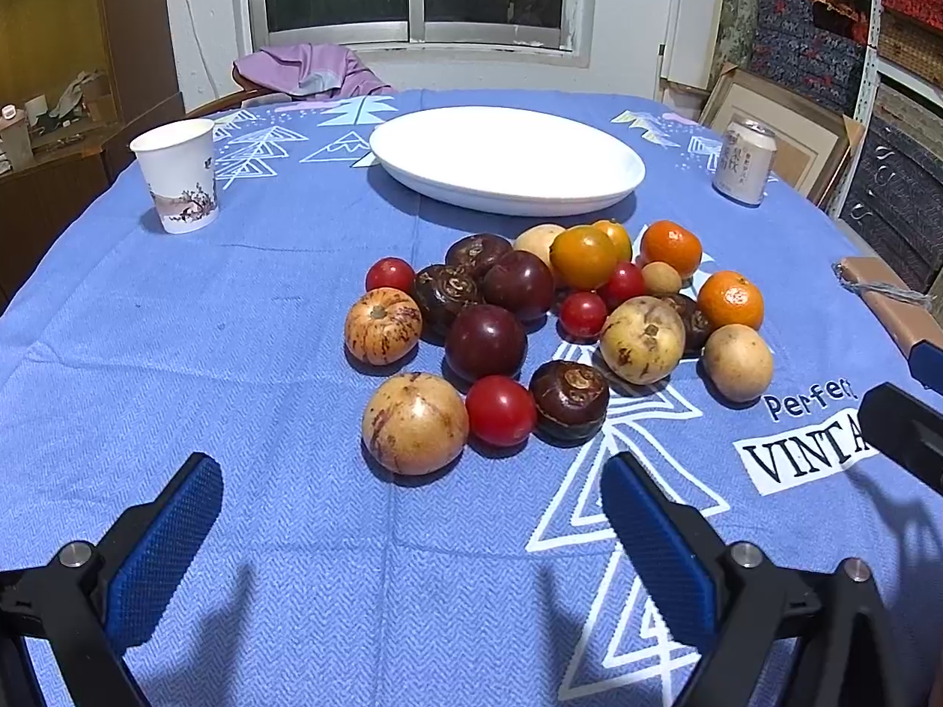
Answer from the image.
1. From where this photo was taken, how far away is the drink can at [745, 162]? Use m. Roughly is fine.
The depth is 0.38 m.
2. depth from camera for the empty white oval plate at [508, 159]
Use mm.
The empty white oval plate at [508, 159] sits about 437 mm away.
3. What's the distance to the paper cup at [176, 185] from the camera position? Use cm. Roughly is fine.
32 cm.
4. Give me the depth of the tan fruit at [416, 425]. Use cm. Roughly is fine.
17 cm, roughly.
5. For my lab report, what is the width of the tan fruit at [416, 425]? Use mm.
Something like 43 mm.
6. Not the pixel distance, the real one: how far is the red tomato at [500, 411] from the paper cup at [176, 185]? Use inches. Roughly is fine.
12 in or so.
